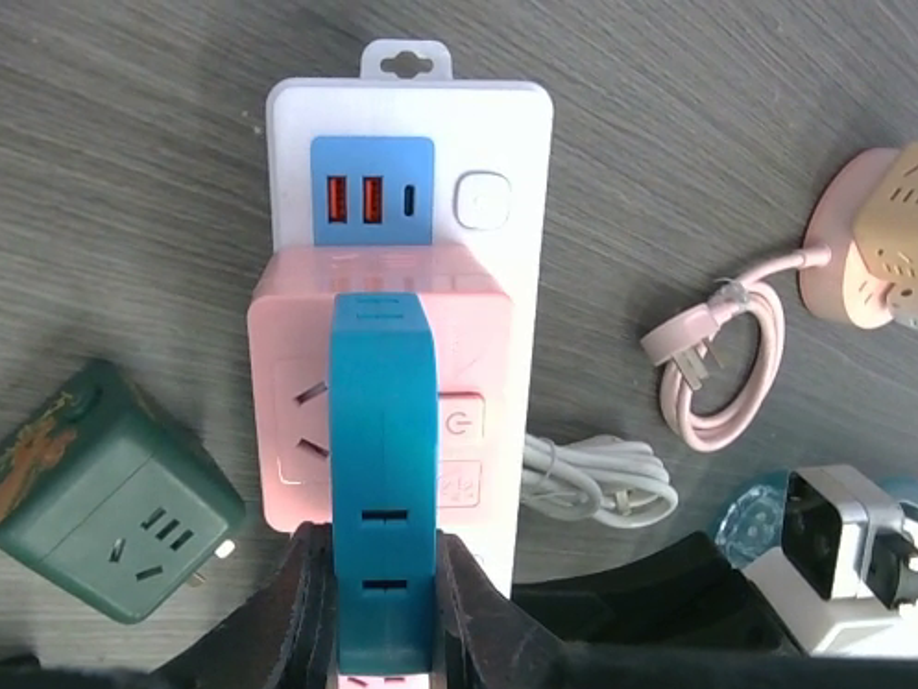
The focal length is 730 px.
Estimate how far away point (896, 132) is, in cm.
42.0
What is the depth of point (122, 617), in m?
0.232
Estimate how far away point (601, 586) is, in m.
0.303
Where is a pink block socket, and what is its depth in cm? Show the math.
Position in the image: (839, 290)
Opposite edges: (844, 321), (851, 161)
Size in the image = sqrt((851 - 844)^2 + (321 - 161)^2) = 160 px
Real size: about 8.9 cm
Distance = focal length * real size / size in the image = 730 * 8.9 / 160 = 40.6 cm
